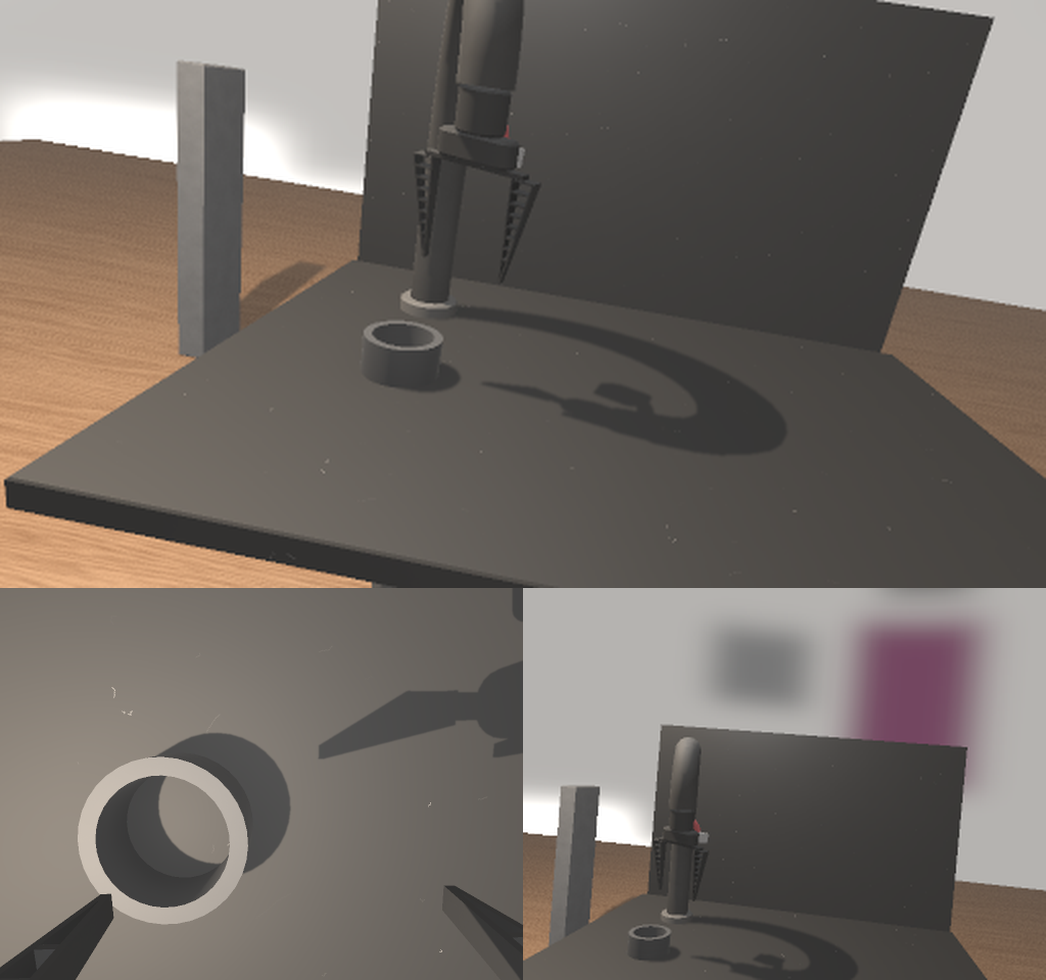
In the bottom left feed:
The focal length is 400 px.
Along the viewing direction, how far away is the spot at pixel (429, 623)?
[A] 15.9 cm [B] 62.8 cm [C] 25.1 cm [D] 39.7 cm
=> C
From the camera, how far is the spot at pixel (191, 589)?
[A] 25.4 cm [B] 57.6 cm [C] 16.8 cm [D] 38.2 cm
=> A
Find out if the spot at pixel (215, 913) is farther than 50 cm from the camera
[A] No [B] Yes
=> A
What is the depth value of the spot at pixel (360, 607)?
[A] 38.2 cm [B] 25.1 cm
=> B
what depth is the spot at pixel (419, 919) at
[A] 27.5 cm [B] 15.3 cm [C] 89.1 cm [D] 49.5 cm
=> A
Distance of the spot at pixel (423, 827) from the lens?
[A] 77.8 cm [B] 26.7 cm [C] 45.6 cm
=> B
From this vantage point, how far off is the spot at pixel (66, 902)?
[A] 28.3 cm [B] 17.0 cm
=> A
